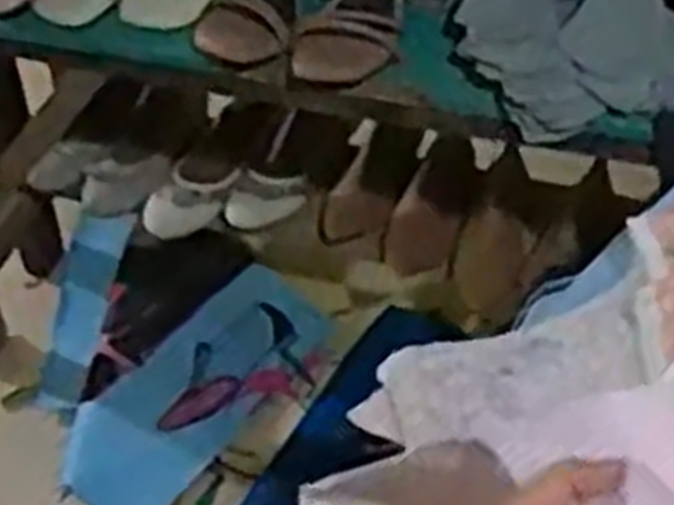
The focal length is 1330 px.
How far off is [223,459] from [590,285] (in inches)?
30.75

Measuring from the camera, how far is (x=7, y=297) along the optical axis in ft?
6.328

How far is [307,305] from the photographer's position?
1.826 meters

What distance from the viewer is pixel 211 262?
1843 mm

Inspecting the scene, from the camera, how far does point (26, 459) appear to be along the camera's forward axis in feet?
5.537

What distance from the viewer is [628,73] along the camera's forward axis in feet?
3.684

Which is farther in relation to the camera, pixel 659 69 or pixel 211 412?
pixel 211 412

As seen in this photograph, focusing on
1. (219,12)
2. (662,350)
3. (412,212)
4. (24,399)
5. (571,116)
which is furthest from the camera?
(24,399)

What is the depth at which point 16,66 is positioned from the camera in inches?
52.98

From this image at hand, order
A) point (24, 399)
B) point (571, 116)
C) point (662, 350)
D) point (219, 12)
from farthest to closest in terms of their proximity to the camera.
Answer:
1. point (24, 399)
2. point (219, 12)
3. point (571, 116)
4. point (662, 350)

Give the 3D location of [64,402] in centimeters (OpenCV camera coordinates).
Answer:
(-34.9, 19.3, 172.4)

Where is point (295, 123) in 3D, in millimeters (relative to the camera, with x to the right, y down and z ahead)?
(-50, -156, 1610)

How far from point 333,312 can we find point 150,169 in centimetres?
32.6

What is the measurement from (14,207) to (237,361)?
398mm

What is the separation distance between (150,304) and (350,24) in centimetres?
66.6

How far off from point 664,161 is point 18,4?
0.617 m

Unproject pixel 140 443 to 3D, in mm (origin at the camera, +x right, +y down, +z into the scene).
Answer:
(-247, 241, 1685)

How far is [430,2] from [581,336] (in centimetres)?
53.8

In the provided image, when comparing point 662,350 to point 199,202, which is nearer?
point 662,350

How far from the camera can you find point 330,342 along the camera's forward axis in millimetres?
1793

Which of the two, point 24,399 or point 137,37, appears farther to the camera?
point 24,399

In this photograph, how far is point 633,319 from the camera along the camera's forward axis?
0.770m

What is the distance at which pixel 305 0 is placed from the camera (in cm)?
124.8
